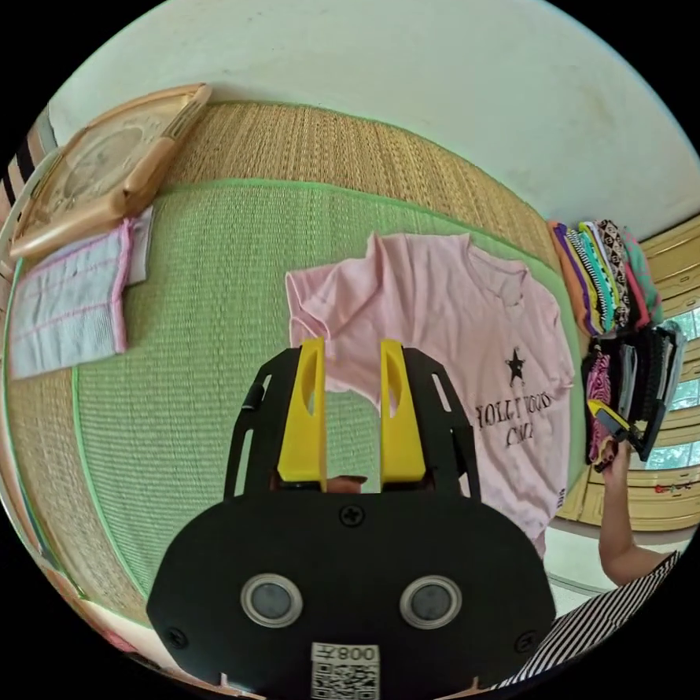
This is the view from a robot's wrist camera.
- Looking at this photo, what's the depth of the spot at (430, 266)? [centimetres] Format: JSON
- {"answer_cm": 27.5}
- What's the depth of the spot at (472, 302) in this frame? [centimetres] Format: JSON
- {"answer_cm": 29.4}
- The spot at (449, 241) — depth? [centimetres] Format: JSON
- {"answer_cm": 29.2}
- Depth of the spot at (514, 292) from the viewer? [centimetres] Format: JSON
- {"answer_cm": 34.5}
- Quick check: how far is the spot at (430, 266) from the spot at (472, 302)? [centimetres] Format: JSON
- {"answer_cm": 8.6}
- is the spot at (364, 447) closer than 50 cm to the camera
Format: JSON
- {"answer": true}
